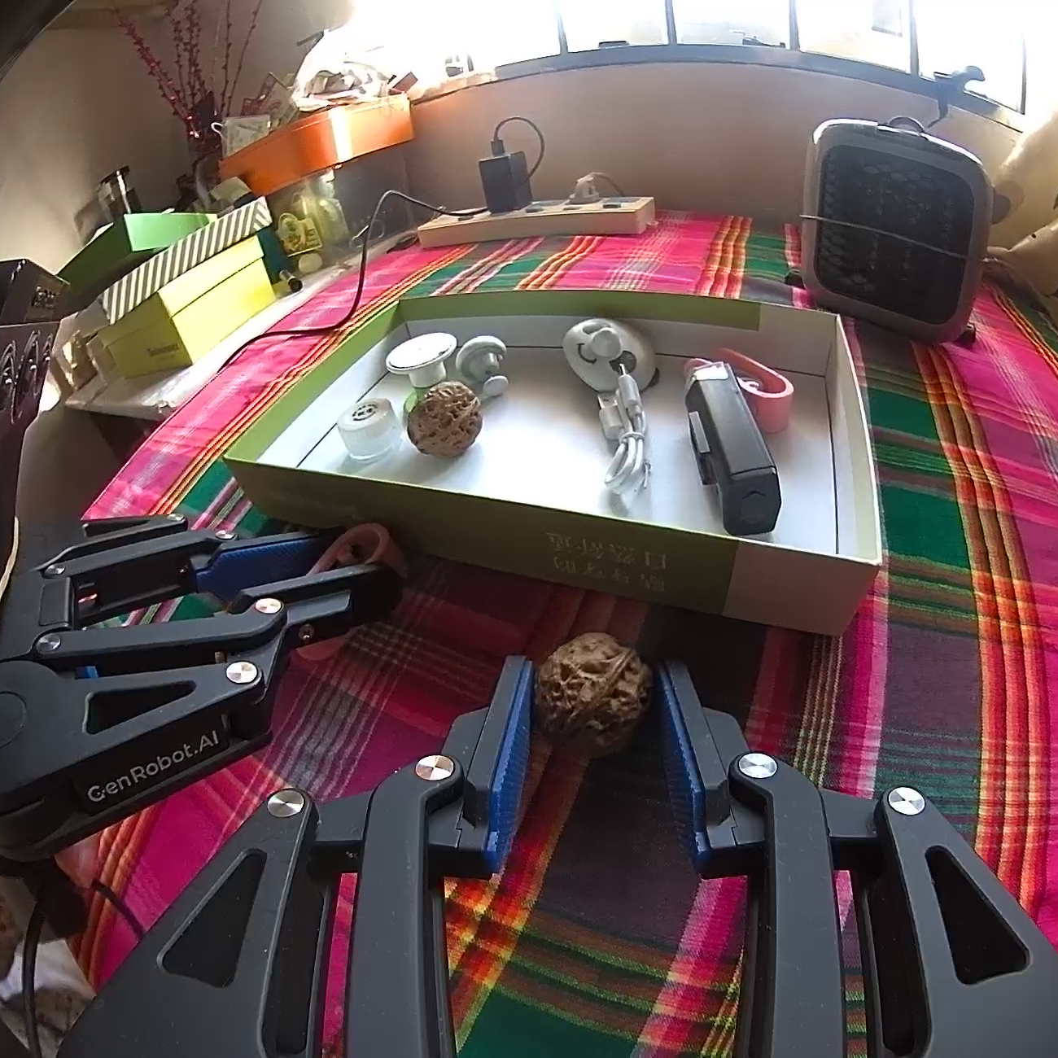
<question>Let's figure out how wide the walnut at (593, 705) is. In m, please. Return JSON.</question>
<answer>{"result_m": 0.026}</answer>
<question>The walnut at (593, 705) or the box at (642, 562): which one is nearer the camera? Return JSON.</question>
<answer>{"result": "walnut"}</answer>
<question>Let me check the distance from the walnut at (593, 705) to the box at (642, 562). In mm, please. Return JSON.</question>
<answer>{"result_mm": 42}</answer>
